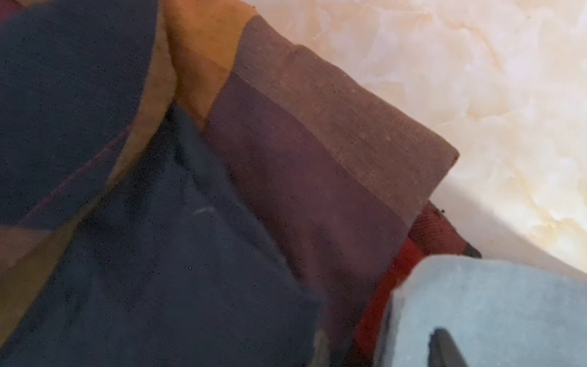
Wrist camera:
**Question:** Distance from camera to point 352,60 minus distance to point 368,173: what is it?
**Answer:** 5 cm

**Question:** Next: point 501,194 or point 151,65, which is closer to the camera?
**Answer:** point 151,65

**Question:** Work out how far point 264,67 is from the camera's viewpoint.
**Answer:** 13 cm

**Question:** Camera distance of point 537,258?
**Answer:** 15 cm

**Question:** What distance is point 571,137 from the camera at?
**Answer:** 15 cm

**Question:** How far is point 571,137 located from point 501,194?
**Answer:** 4 cm

